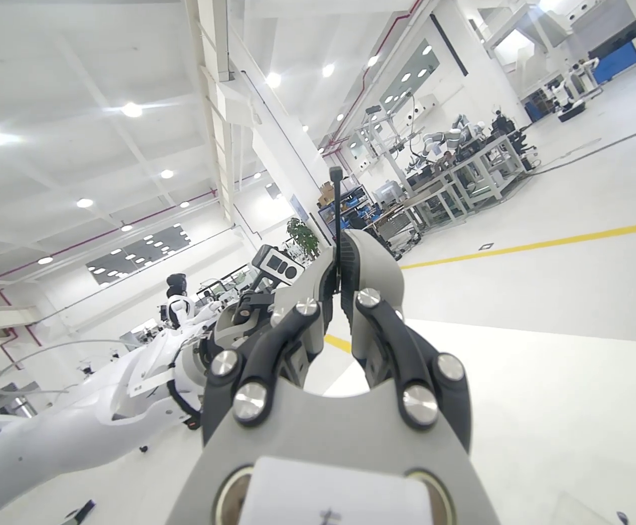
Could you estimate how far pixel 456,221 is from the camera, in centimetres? Depth: 339.9 centimetres.
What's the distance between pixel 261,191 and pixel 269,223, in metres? About 1.182 metres.
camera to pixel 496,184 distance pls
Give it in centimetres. Pixel 496,184 sits about 308.1 centimetres away.
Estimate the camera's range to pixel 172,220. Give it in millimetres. Estimated at 7531 millimetres.
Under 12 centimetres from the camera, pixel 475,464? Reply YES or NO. NO
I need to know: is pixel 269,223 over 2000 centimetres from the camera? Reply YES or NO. NO
